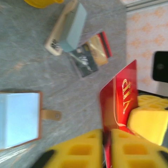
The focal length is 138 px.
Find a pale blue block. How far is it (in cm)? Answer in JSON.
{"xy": [71, 24], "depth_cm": 30.0}
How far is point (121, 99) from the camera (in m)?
0.101
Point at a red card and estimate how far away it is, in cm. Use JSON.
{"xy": [122, 91], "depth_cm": 10.0}
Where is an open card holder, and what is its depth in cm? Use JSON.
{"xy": [15, 119], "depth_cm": 25.1}
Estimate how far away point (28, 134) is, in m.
0.273
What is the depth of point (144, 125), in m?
0.117
